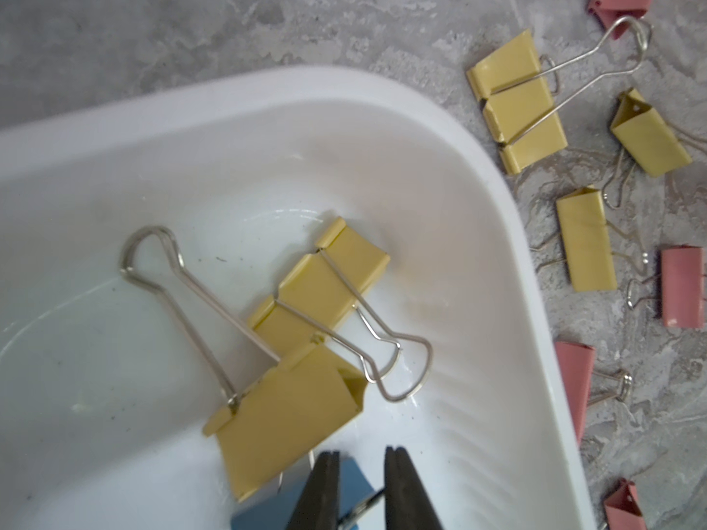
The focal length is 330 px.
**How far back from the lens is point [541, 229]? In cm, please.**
17 cm

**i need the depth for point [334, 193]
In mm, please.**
127 mm

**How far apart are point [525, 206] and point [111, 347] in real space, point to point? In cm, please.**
18 cm

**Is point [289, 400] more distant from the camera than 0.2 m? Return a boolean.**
False

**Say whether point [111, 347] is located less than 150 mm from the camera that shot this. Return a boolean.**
True

